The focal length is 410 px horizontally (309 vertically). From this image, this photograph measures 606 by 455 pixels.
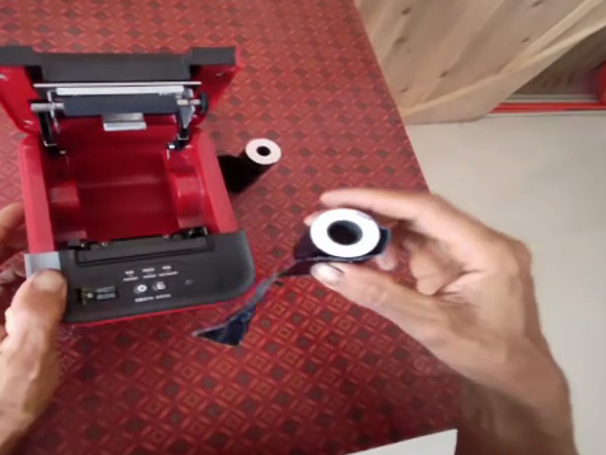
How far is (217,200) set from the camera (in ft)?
0.82

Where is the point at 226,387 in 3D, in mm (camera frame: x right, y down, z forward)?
(-58, 157, 299)

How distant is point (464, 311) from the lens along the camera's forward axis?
209mm

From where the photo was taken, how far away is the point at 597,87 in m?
1.84

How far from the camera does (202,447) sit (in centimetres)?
27.9

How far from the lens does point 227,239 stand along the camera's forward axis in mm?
233

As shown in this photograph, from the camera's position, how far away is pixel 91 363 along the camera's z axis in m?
0.26

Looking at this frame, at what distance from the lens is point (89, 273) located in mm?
193

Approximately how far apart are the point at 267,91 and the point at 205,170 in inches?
7.72

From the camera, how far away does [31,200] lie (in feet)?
0.66

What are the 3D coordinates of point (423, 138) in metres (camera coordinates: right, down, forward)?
(0.415, -0.432, 1.634)

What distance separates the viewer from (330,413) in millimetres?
326

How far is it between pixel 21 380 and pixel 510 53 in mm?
1367

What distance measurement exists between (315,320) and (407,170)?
0.716 feet

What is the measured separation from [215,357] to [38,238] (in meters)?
0.18

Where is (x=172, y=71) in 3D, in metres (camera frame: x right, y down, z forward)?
(-0.062, -0.098, 0.184)
